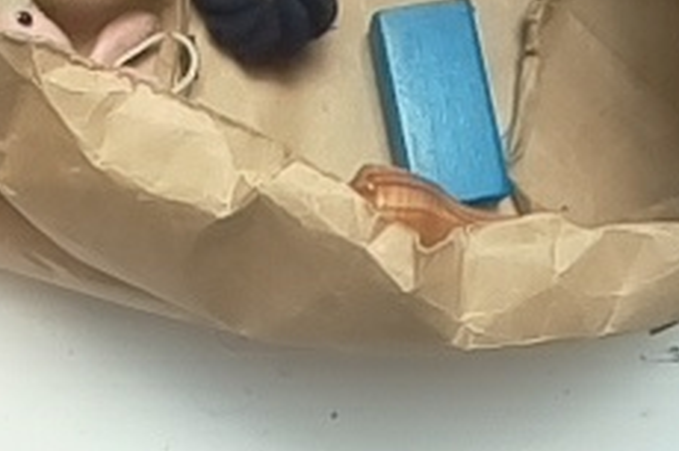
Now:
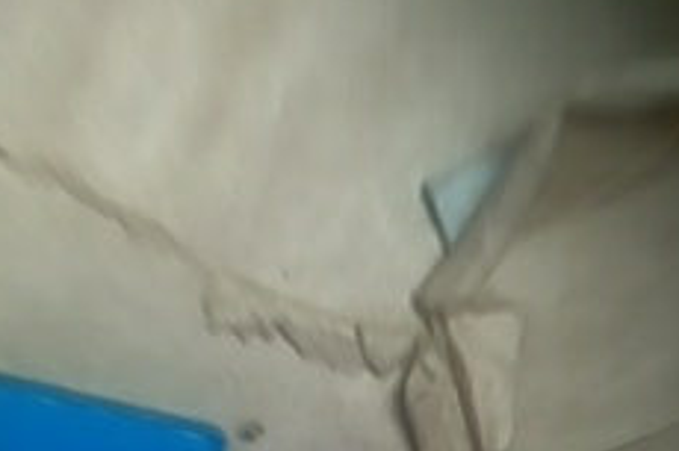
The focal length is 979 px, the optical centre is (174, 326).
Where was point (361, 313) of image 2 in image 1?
out of view
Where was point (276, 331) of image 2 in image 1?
out of view
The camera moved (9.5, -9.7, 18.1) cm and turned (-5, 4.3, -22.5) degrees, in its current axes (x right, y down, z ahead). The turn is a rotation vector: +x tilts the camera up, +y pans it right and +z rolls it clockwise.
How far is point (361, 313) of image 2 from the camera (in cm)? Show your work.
In image 1: out of view, so can't triangulate
Estimated depth: about 11.1 cm
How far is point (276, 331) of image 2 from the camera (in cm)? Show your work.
In image 1: out of view, so can't triangulate
Estimated depth: about 11.0 cm
